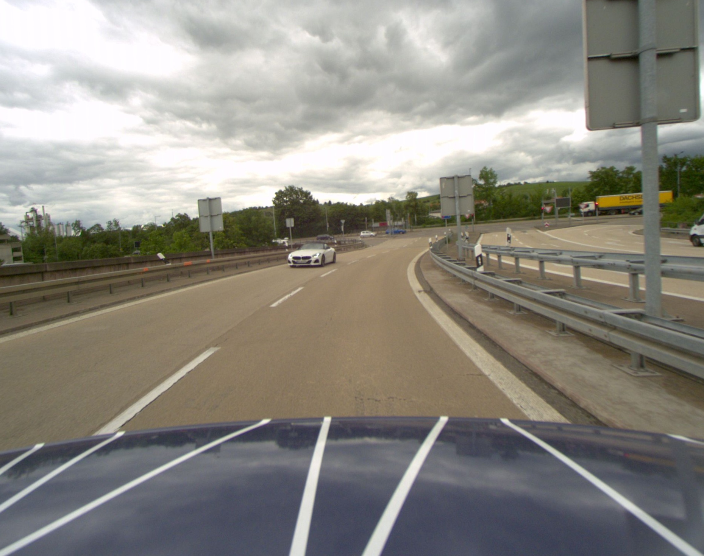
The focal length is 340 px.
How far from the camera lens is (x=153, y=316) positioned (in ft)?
24.5

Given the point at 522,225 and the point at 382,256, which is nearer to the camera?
the point at 382,256

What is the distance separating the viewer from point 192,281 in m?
13.1

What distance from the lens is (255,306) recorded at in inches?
331

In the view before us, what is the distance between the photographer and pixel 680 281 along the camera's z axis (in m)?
4.93

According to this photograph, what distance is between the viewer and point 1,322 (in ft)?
22.2

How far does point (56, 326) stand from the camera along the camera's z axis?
21.8ft

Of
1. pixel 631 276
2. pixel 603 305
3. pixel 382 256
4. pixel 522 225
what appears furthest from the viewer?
pixel 522 225

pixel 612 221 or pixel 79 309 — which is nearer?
pixel 79 309

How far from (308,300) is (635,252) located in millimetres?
18380

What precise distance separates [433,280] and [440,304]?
151 inches

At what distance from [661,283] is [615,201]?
87246 millimetres

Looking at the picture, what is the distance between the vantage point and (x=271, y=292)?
10.7 m

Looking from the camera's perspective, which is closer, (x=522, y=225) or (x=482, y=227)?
(x=522, y=225)

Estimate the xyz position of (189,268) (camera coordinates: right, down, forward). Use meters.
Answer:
(-6.17, -0.37, 12.54)

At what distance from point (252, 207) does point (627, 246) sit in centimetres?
5365

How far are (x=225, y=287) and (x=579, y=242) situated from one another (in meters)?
29.2

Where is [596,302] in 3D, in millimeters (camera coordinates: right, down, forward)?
(4103, 379, 6253)

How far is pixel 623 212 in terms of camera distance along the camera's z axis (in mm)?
75023

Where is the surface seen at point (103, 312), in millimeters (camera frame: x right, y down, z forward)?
(-5937, 813, 7878)

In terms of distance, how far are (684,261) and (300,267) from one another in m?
16.1

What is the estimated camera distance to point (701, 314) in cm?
533

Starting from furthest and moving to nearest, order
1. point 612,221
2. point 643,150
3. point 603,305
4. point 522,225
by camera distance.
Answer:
point 522,225 > point 612,221 > point 603,305 > point 643,150
